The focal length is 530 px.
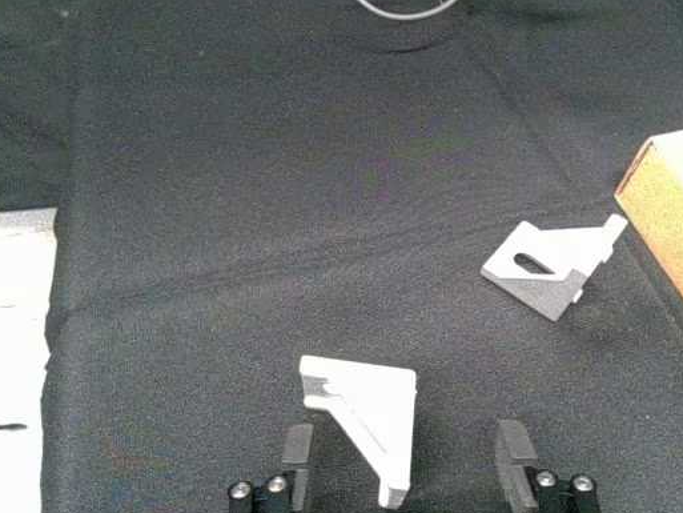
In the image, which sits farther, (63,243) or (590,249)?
(63,243)

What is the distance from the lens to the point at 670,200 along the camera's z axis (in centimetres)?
22.7

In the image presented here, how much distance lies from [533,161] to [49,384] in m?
0.252

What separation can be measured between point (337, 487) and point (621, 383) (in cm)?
12.3

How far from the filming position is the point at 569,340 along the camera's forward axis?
0.220 meters

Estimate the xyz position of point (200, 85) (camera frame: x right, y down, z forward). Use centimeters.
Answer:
(-8.2, -9.9, 30.9)

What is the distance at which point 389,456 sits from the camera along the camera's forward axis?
0.159 metres

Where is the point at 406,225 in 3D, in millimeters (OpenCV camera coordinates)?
(32, -15, 253)

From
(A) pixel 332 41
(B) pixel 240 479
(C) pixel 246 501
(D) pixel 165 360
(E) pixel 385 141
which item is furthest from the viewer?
(A) pixel 332 41

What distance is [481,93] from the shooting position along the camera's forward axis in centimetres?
30.7

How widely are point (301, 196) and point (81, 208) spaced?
10.7cm

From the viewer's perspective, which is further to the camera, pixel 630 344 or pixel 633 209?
pixel 633 209

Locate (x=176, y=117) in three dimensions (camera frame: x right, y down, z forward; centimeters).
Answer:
(-9.1, -7.6, 29.5)

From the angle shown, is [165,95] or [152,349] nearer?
[152,349]

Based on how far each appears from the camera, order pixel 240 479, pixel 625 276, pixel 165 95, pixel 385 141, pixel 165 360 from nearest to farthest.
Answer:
pixel 240 479 → pixel 165 360 → pixel 625 276 → pixel 385 141 → pixel 165 95

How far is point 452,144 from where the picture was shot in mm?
284

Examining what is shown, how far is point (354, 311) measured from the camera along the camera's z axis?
0.748ft

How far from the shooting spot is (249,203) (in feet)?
0.857

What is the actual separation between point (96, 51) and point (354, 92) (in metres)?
0.161

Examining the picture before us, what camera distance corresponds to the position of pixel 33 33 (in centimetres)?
87.5

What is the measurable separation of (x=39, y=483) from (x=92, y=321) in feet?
0.210

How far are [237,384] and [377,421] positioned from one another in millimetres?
69

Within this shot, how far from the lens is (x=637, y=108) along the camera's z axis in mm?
304
